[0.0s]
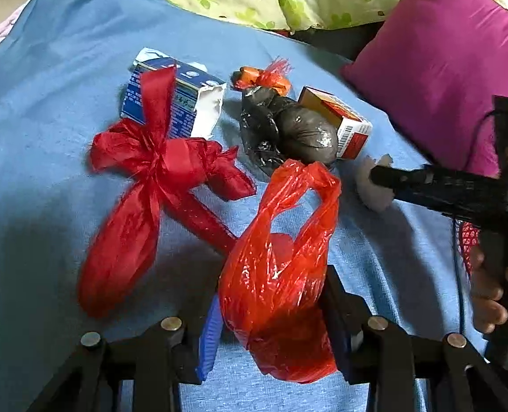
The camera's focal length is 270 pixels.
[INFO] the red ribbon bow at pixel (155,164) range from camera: 184 mm
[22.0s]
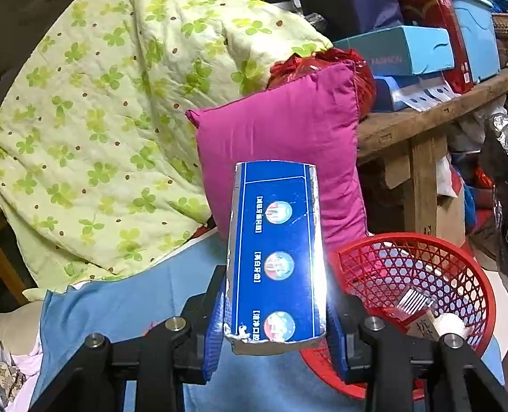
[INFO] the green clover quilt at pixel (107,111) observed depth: 932 mm
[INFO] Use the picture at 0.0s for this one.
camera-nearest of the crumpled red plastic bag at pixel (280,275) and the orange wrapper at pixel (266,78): the crumpled red plastic bag
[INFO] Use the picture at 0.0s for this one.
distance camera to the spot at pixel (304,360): 95 mm
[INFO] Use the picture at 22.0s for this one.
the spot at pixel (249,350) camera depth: 93 mm
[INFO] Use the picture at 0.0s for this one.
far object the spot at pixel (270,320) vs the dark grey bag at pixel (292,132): the dark grey bag at pixel (292,132)
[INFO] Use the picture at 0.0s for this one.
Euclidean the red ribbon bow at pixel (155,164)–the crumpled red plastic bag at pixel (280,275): 128 mm
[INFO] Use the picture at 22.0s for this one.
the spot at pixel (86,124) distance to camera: 914 mm
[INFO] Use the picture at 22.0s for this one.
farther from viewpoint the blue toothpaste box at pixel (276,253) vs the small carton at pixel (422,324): the small carton
